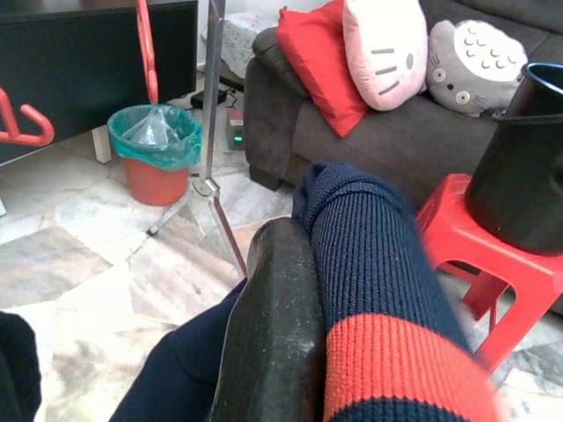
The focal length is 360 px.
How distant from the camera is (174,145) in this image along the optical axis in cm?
98.0

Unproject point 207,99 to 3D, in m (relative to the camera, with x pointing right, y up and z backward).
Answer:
(-0.166, 0.227, -0.716)

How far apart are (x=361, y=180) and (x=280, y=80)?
1.040m

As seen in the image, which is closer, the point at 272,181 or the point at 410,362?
the point at 410,362

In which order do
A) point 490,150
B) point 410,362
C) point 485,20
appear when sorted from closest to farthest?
1. point 410,362
2. point 490,150
3. point 485,20

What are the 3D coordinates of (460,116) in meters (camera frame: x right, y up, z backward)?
(0.508, 0.284, -1.056)

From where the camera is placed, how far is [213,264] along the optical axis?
100.4 cm

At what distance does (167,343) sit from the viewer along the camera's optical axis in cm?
11.0

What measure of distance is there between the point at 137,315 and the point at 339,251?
2.963ft

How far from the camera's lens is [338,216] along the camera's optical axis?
0.235 feet

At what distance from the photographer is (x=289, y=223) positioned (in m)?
0.082

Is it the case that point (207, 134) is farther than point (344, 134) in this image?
No

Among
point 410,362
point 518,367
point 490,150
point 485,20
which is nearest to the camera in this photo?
point 410,362

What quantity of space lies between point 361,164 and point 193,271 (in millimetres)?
559

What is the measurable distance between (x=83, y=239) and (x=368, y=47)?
0.900 metres

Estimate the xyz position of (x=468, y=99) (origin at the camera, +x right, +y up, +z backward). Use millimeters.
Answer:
(532, 335, -1056)

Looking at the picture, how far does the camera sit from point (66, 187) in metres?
1.098

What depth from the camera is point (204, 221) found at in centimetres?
111.9

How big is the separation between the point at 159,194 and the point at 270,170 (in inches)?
14.89

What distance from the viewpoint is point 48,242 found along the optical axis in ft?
3.080

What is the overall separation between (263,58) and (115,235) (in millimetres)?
661

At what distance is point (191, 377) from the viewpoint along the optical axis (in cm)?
10.1
